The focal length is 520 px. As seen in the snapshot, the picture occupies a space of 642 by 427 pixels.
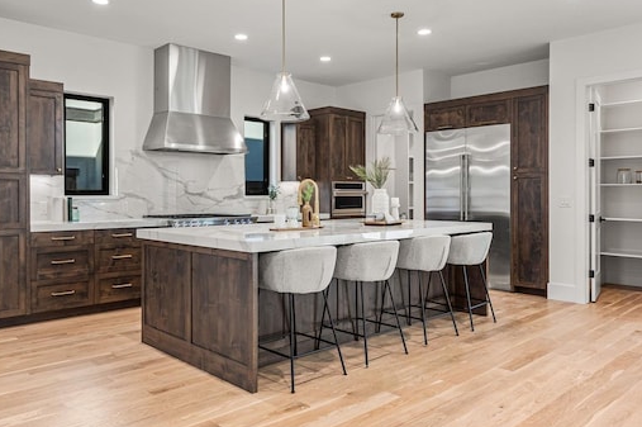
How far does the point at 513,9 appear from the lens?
474cm

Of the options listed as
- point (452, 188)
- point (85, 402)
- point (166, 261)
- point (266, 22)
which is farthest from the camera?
point (452, 188)

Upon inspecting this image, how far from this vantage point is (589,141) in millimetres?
5689

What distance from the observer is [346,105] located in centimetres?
801

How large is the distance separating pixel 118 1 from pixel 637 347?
4.91m

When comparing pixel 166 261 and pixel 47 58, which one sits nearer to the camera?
pixel 166 261

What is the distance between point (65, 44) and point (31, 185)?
147cm

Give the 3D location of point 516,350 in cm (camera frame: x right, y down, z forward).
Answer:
(140, 98, 391)

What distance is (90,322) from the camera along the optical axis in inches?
180

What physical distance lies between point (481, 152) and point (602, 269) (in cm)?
219

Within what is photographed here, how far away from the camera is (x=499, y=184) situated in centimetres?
625

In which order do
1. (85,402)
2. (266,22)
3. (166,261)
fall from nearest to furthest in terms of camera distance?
(85,402)
(166,261)
(266,22)

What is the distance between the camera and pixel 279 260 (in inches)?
118

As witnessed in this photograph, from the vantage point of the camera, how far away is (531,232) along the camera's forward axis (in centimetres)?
607

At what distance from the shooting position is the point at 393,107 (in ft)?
15.2

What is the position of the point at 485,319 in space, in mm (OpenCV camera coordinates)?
(1469, 949, 4847)

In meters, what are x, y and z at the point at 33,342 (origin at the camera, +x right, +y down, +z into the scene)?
(-2.20, 0.99, 3.93)

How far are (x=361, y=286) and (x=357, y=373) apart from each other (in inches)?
28.9

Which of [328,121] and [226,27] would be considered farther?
[328,121]

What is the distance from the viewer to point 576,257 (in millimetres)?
5740

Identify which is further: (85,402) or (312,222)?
(312,222)

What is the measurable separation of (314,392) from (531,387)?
1.27 meters

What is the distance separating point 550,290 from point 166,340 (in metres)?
4.22
